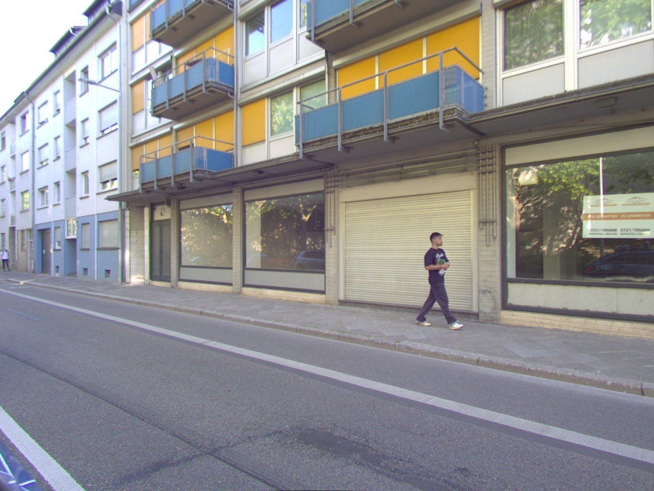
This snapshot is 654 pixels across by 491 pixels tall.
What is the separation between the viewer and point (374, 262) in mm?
9810

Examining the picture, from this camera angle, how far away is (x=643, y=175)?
434 inches

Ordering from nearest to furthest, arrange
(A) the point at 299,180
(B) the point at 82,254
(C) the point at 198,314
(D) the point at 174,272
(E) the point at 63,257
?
(C) the point at 198,314 < (A) the point at 299,180 < (D) the point at 174,272 < (B) the point at 82,254 < (E) the point at 63,257

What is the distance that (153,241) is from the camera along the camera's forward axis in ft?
55.5

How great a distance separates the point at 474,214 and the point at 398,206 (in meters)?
1.74

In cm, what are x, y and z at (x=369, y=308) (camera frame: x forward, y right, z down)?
(982, 103, 147)

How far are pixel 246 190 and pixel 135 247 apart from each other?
837 centimetres

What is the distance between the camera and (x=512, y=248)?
26.6 ft

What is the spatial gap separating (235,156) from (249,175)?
5.27 ft

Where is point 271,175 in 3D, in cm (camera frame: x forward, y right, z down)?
(1192, -163, -199)

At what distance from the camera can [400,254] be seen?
938 cm

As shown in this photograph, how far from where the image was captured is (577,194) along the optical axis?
13.1 meters

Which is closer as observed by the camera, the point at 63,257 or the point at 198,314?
the point at 198,314

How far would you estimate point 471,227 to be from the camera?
8.33 m

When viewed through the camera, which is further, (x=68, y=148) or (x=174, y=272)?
(x=68, y=148)

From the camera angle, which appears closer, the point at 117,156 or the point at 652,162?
the point at 652,162

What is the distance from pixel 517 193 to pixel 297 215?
13.5m

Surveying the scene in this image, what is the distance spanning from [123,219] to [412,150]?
1477cm

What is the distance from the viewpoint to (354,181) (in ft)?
33.1

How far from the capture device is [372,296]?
9861 mm

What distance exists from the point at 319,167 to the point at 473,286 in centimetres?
494

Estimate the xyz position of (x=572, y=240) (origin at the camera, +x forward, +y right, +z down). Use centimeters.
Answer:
(1374, 814, -17)

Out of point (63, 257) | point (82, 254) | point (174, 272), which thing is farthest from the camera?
point (63, 257)
